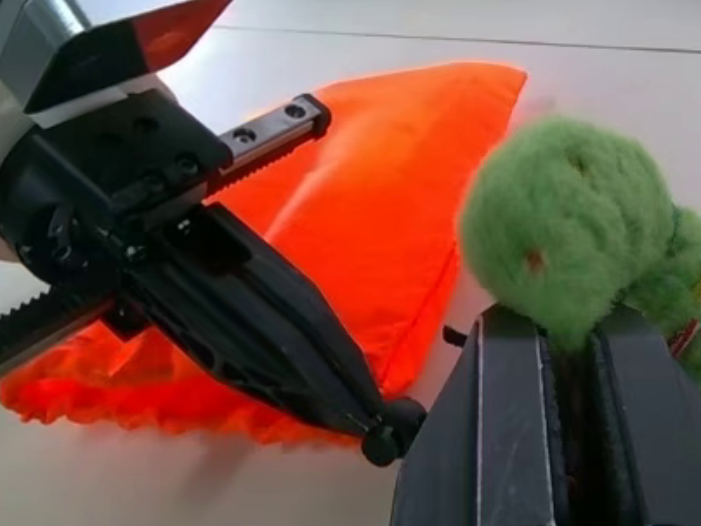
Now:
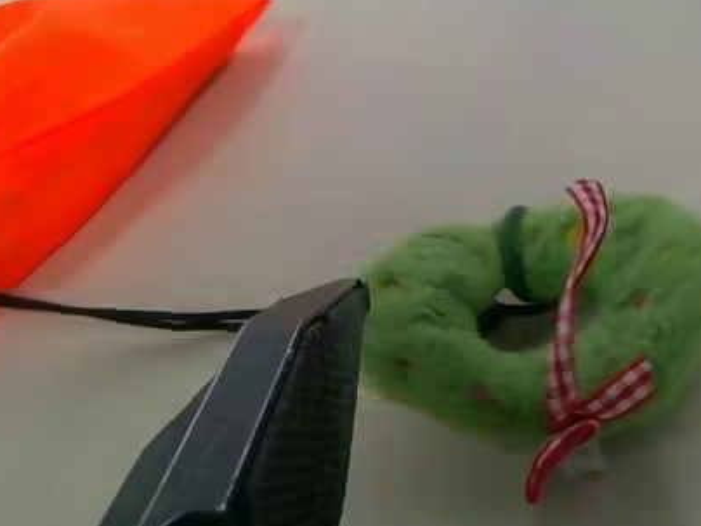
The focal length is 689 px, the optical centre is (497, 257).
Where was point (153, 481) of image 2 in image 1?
on the gripper
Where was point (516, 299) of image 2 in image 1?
out of view
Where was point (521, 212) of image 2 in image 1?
out of view
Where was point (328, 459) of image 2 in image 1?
on the gripper
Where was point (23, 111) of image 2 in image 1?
[340, 187]
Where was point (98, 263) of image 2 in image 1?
hidden
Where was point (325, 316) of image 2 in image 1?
on the gripper
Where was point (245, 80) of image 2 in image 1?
hidden
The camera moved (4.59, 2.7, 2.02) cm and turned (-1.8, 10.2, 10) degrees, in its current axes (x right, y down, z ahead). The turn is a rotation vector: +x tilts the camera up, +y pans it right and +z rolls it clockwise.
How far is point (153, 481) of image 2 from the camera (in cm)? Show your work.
Match in image 1: it moves with the camera, so can't triangulate
Estimated depth ≈ 6.0 cm
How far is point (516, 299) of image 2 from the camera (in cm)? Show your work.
Match in image 1: out of view, so can't triangulate
Estimated depth ≈ 15.2 cm
